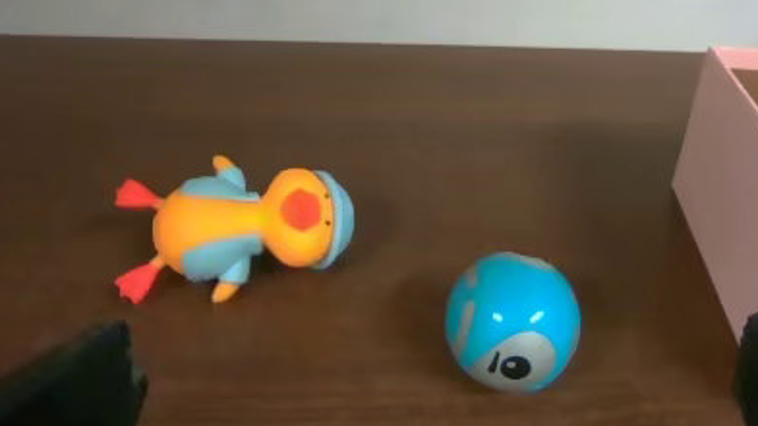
Prompt: Looking at this frame, how far are the fingertips from the orange-and-blue toy at (221, 223)?
a. 43.8 cm
b. 142.4 cm
c. 24.3 cm
d. 79.0 cm
Response: c.

